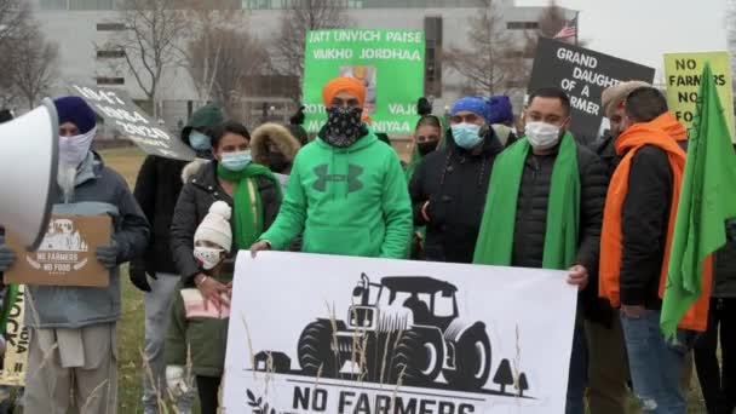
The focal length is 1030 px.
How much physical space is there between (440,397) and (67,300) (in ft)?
6.03

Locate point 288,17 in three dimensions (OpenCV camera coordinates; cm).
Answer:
(-455, -1087, 5909)

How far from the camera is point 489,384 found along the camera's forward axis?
14.8 feet

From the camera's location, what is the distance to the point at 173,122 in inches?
2746

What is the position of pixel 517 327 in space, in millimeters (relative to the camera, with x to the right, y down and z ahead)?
(634, 511, 4367)

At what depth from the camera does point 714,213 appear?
4293 mm

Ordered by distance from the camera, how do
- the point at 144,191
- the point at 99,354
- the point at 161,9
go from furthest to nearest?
1. the point at 161,9
2. the point at 144,191
3. the point at 99,354

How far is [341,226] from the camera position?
5152 mm

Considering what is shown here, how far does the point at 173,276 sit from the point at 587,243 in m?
2.59

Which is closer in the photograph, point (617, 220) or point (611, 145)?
point (617, 220)

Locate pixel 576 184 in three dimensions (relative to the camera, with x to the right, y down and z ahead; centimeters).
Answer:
(102, -11, 504)

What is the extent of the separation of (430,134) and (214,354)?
2933 mm

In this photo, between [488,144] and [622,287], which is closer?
[622,287]

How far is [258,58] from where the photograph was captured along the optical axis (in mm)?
58188

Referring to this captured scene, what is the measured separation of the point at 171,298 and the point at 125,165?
104 ft

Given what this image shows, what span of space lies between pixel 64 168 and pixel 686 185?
2844 mm

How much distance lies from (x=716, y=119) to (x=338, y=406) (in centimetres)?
204

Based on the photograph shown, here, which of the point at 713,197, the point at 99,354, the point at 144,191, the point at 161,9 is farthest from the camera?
the point at 161,9

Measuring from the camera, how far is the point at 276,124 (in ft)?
23.4

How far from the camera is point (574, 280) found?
4566mm

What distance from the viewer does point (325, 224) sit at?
5.18 meters

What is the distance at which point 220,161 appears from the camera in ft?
18.2
